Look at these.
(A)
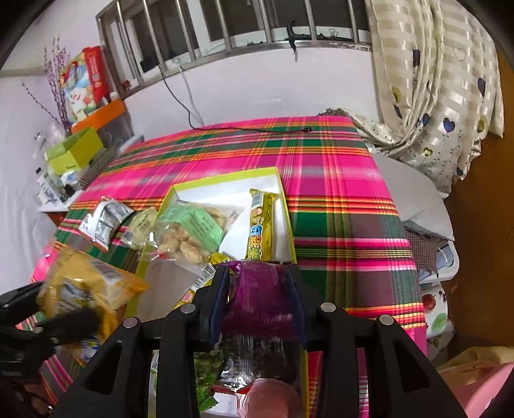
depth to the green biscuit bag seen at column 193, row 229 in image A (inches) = 7.5
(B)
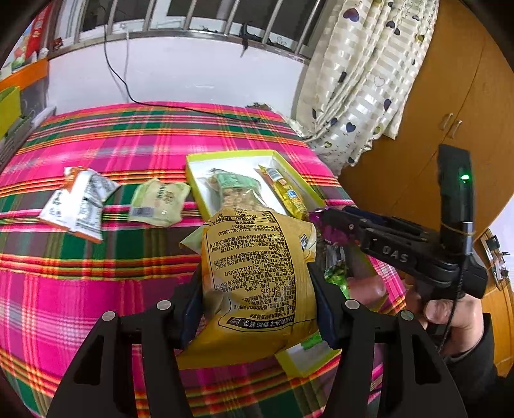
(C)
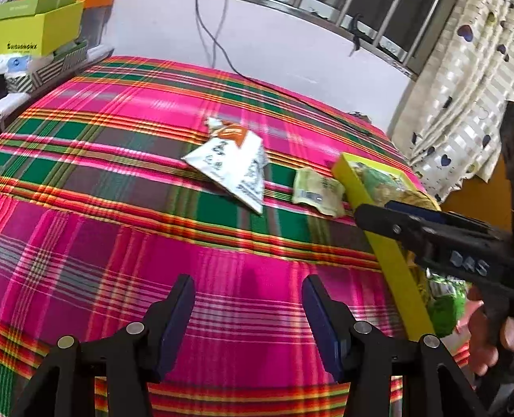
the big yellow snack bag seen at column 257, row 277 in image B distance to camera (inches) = 3.1
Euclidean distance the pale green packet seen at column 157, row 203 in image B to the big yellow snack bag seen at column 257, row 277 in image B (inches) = 6.6
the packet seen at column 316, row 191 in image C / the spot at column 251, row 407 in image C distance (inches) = 8.3
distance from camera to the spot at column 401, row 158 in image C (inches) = 21.0
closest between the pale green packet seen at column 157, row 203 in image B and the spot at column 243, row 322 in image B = spot at column 243, row 322 in image B
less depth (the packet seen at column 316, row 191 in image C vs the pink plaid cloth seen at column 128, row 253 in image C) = pink plaid cloth
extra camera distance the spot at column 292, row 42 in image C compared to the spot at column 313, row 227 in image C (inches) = 14.3
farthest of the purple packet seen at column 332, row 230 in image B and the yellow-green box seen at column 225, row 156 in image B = yellow-green box
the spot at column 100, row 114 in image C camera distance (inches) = 10.3
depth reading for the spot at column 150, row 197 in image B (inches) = 8.0
